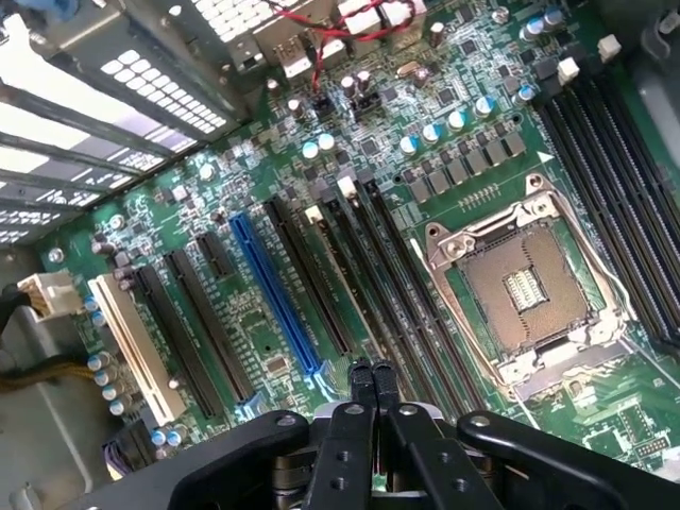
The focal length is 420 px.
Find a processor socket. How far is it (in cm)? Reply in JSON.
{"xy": [521, 278], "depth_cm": 21.1}
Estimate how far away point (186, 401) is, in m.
0.23
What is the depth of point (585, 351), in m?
0.20
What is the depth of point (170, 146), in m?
0.21
